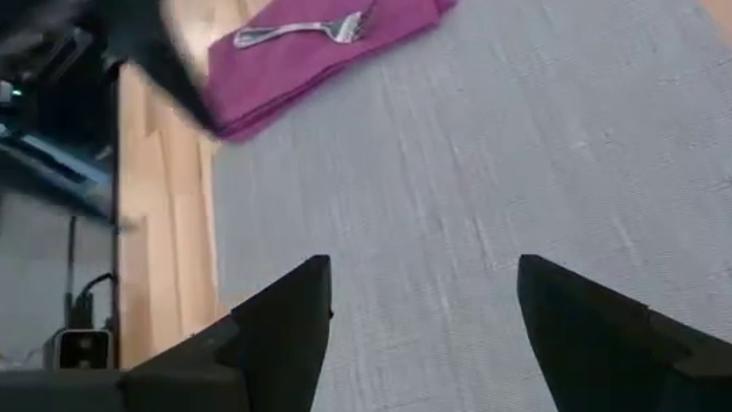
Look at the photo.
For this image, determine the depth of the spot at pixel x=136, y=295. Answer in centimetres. The camera is 43 centimetres from the spot at pixel x=136, y=295.
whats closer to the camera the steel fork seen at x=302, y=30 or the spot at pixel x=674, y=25 The spot at pixel x=674, y=25, by the look of it.
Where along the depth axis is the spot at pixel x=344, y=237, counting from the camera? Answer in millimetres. Roughly 296 millimetres from the viewpoint.
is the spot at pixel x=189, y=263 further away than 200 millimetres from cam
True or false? True.
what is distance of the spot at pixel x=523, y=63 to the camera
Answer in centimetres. The spot at pixel x=523, y=63 sits about 25 centimetres away.
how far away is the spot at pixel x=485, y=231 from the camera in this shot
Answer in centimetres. Close to 24 centimetres.
